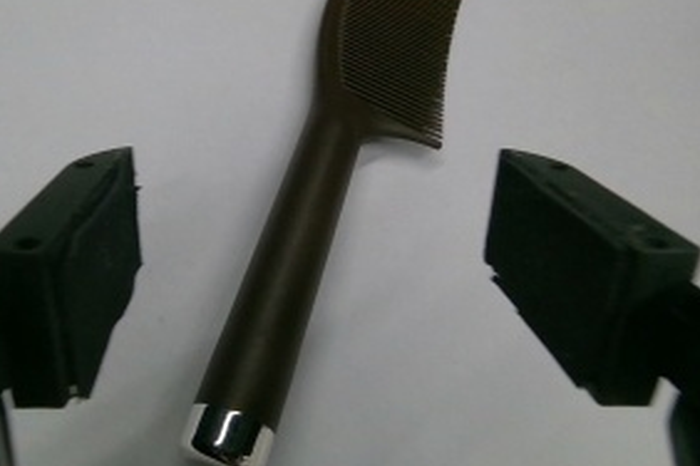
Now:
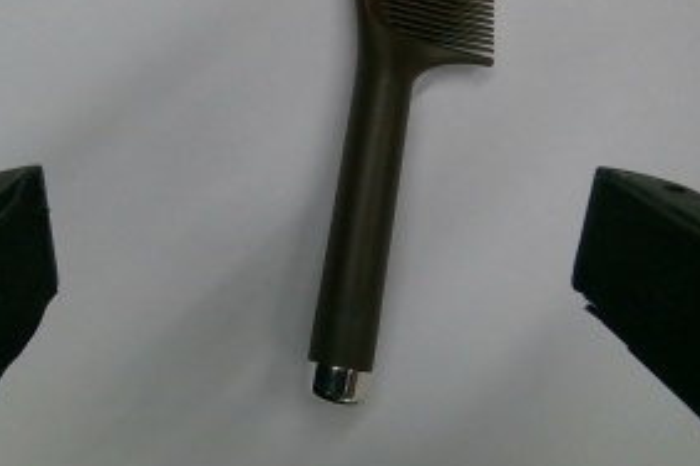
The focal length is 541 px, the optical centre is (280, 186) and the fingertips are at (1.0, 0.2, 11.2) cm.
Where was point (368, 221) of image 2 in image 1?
[298, 249]
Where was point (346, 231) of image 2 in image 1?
[271, 254]
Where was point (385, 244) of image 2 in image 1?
[315, 280]
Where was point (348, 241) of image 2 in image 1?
[272, 264]
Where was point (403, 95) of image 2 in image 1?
[350, 144]
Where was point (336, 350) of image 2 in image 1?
[234, 390]
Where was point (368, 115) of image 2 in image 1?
[313, 151]
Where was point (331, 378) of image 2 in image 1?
[221, 427]
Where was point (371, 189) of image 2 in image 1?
[306, 218]
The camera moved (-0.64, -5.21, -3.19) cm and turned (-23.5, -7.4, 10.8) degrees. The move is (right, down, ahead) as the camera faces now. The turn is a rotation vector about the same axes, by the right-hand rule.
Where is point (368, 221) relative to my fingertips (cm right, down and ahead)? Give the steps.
Match in image 1: (298, 249)
Lens distortion: small
Without the rotation = (298, 249) rotated by (23.5, 7.4, -10.8) degrees = (362, 11)
Parallax in y = 11 − 221 = -210 px
Pixels from centre = 11 − 186 = -175 px
Depth = (focal length × move down − pixels from centre × move ahead) ÷ parallax = (541 × (-5.21) − (-175) × (-3.19)) ÷ (-210) = (-2818.61 − 558.25) ÷ (-210) = -3376.86 ÷ (-210) = 16.1 cm
Right of the camera = (x − centre x) × depth ÷ focal length = (368 − 280) × 16.1 ÷ 541 = 2.6 cm
Down from the camera = (y − centre y) × depth ÷ focal length = (221 − 186) × 16.1 ÷ 541 = 1.0 cm
Offset = (right, down, depth) − fingertips = (2.6, 1.0, 16.1) − (1.0, 0.2, 11.2) = (1.6, 0.8, 4.9) cm
Between the fingers? no
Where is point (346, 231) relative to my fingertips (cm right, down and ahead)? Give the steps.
Match in image 1: (271, 254)
Lens distortion: small
Without the rotation = (271, 254) rotated by (23.5, 7.4, -10.8) degrees = (334, 22)
Parallax in y = 22 − 231 = -209 px
Pixels from centre = 22 − 186 = -164 px
Depth = (focal length × move down − pixels from centre × move ahead) ÷ parallax = (541 × (-5.21) − (-164) × (-3.19)) ÷ (-209) = (-2818.61 − 523.16) ÷ (-209) = -3341.77 ÷ (-209) = 16.0 cm
Right of the camera = (x − centre x) × depth ÷ focal length = (346 − 280) × 16.0 ÷ 541 = 2.0 cm
Down from the camera = (y − centre y) × depth ÷ focal length = (231 − 186) × 16.0 ÷ 541 = 1.3 cm
Offset = (right, down, depth) − fingertips = (2.0, 1.3, 16.0) − (1.0, 0.2, 11.2) = (1.0, 1.1, 4.8) cm
Between the fingers? no
